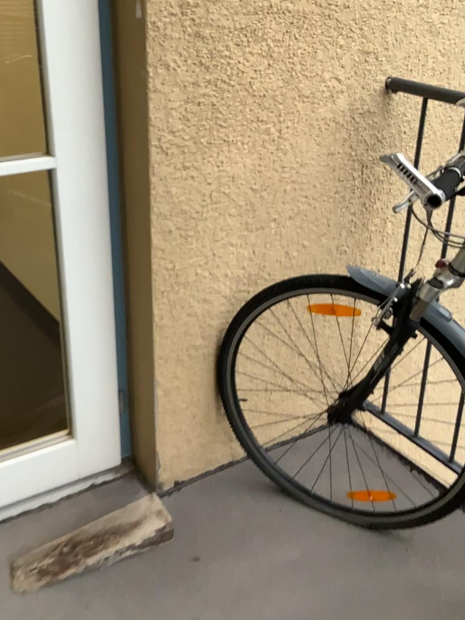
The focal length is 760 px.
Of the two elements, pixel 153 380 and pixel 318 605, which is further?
pixel 153 380

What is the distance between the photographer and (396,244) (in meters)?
2.21

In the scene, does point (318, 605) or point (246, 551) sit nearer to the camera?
point (318, 605)

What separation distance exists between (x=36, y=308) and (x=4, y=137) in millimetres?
743

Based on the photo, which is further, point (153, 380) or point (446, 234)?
point (153, 380)

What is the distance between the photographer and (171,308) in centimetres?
191

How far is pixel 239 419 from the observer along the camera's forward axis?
208 cm

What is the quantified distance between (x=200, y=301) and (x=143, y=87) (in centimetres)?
57

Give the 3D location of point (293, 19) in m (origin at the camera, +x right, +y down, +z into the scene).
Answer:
(0.14, -0.67, 1.75)

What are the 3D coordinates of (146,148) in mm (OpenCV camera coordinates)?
(-190, -360, 1679)

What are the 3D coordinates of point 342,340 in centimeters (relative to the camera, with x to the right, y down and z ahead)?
(33, 9, 228)

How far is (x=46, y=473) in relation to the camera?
204cm

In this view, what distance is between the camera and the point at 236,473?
215 centimetres

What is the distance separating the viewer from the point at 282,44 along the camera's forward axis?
5.78 feet

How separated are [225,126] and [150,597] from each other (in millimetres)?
1094

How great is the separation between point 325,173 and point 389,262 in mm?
367

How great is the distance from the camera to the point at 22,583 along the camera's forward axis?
1780 mm

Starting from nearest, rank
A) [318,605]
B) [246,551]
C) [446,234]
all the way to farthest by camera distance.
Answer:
[446,234], [318,605], [246,551]

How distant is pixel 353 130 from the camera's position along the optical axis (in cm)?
199

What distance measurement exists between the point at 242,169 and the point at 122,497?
92 centimetres

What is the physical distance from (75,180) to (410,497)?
1.22 meters

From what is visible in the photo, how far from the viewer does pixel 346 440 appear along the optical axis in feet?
7.43

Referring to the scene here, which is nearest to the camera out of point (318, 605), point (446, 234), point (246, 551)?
point (446, 234)
